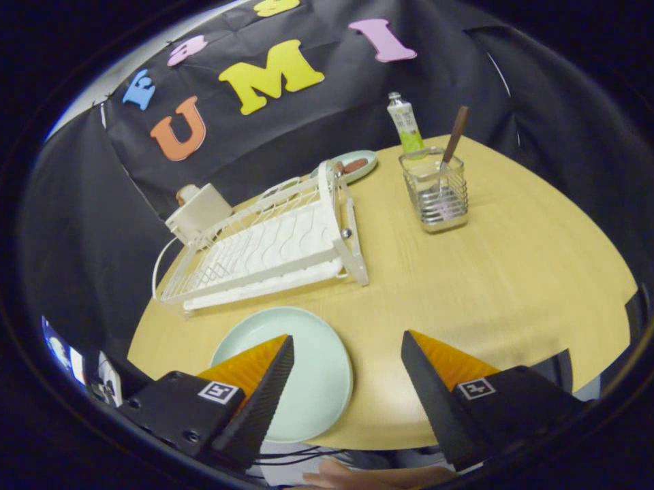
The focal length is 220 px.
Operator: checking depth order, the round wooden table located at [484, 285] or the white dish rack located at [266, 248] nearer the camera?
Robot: The round wooden table
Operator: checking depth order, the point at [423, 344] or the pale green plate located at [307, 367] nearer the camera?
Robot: The point at [423, 344]
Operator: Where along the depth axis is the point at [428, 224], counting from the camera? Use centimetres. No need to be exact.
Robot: 29 cm
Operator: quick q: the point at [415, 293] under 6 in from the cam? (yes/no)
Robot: No
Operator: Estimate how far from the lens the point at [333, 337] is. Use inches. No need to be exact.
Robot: 8 in
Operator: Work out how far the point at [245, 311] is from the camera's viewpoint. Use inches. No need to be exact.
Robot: 13 in
